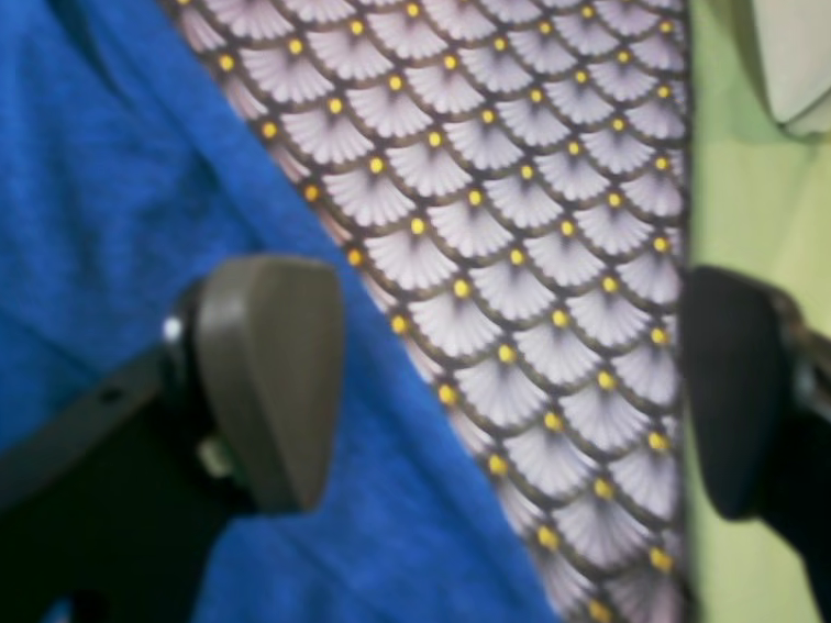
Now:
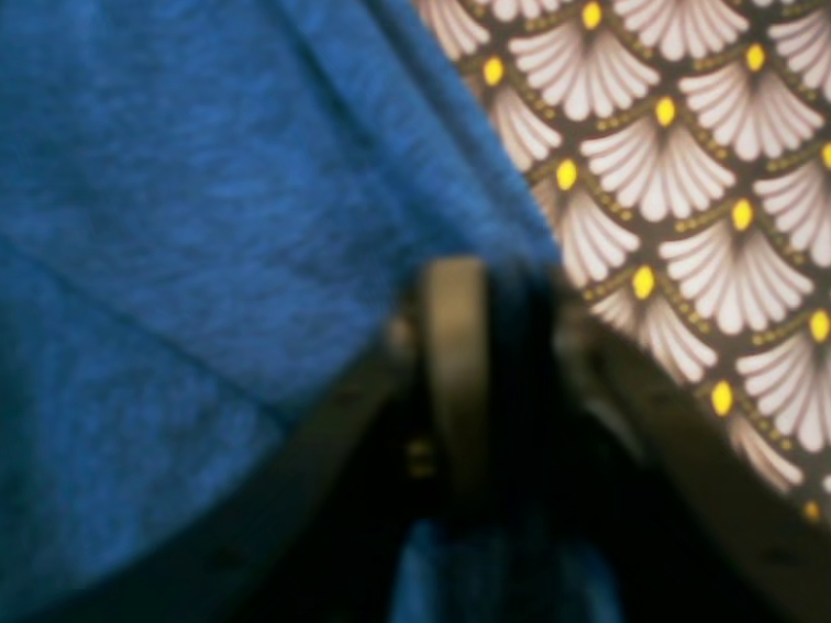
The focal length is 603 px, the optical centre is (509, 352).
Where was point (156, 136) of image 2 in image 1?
[87, 218]
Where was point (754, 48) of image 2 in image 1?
[475, 195]
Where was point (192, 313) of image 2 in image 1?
[103, 326]
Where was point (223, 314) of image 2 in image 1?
[125, 328]
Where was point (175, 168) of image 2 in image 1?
[98, 238]
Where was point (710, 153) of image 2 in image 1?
[444, 252]
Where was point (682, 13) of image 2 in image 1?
[433, 172]
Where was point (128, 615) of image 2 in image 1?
on the gripper
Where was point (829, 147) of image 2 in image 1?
[515, 254]
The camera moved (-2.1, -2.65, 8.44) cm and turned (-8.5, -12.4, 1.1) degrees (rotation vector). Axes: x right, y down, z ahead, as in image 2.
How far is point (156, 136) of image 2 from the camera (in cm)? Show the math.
Same point in image 1: (87, 218)
Lens distortion: small
With the camera's turn undone = (87, 218) rotated by (8.5, 12.4, -1.1) degrees = (243, 148)
Disparity in x = 243 - 156 = 87 px
Pixels from centre = 243 - 509 = -266 px
Depth = (focal length × move right - pixels from centre × move ahead) / disparity = (603 × (-2.1) - (-266) × 8.44) / 87 = (-1266.3 - (-2245.04)) / 87 = 978.74 / 87 = 11.2 cm
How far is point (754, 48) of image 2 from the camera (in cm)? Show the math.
Same point in image 1: (475, 195)
Lens distortion: small
With the camera's turn undone = (475, 195) rotated by (8.5, 12.4, -1.1) degrees = (604, 92)
Disparity in x = 604 - 754 = -150 px
Pixels from centre = 604 - 509 = 95 px
Depth = (focal length × move right - pixels from centre × move ahead) / disparity = (603 × (-2.1) - 95 × 8.44) / (-150) = (-1266.3 - 801.8) / (-150) = -2068.1 / (-150) = 13.8 cm
